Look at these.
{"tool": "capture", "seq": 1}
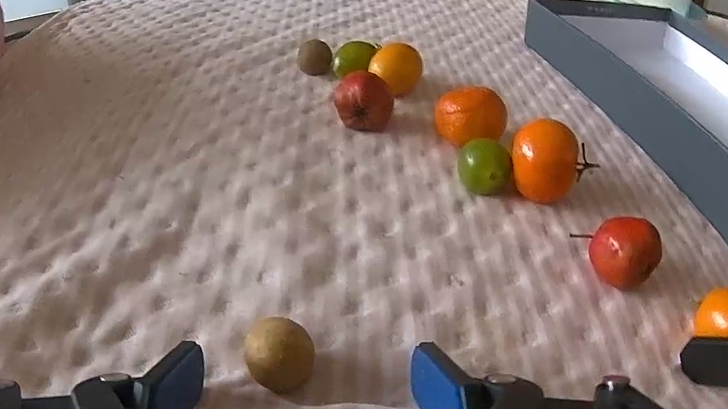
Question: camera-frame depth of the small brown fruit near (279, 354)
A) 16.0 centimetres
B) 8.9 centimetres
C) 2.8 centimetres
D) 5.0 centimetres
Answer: A

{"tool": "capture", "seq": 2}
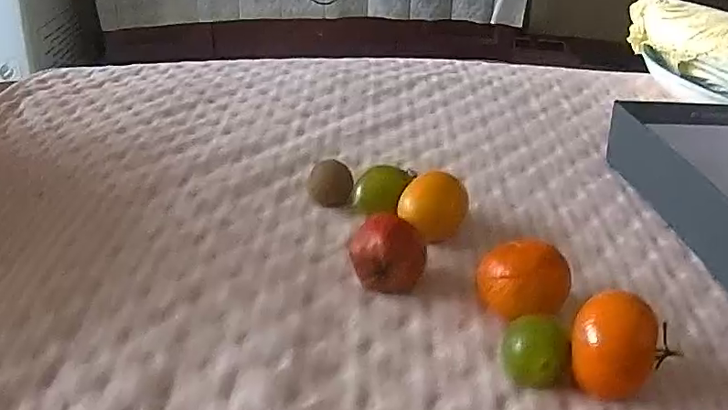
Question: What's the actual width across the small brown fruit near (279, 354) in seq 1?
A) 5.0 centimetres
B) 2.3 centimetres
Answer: B

